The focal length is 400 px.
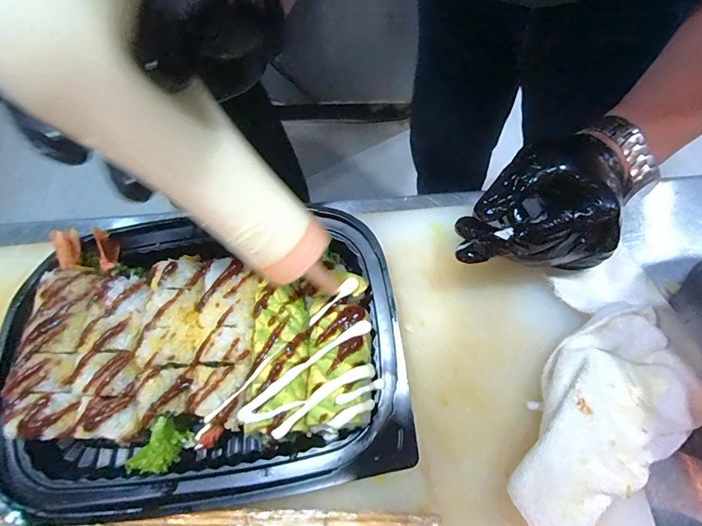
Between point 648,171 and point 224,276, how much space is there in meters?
0.306

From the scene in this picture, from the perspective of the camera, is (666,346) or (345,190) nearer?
(666,346)

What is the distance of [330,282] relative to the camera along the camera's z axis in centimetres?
26.1

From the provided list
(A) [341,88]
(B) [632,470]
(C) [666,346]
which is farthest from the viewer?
(A) [341,88]

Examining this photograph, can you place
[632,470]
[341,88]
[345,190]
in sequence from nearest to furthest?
[632,470] → [341,88] → [345,190]

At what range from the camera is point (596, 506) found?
0.224m

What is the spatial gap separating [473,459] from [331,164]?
1.173m

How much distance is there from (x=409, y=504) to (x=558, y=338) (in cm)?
14.5

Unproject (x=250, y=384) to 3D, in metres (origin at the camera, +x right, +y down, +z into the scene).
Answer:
(-0.058, 0.072, 0.245)

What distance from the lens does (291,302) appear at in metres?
0.258

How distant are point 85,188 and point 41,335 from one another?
1393 mm

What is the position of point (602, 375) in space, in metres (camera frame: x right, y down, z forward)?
(0.160, 0.071, 0.246)

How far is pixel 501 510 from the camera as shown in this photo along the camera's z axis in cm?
24.1

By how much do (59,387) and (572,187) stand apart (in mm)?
336

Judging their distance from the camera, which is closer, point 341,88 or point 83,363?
point 83,363

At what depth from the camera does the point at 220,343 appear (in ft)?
0.827

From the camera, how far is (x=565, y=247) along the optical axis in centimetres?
24.0

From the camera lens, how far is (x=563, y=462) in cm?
22.5

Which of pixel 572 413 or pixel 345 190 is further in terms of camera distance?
pixel 345 190

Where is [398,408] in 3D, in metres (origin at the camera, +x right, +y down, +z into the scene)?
(0.029, 0.086, 0.239)

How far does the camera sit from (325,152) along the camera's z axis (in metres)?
1.322

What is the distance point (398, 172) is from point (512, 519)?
1186 mm

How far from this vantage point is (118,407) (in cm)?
24.2
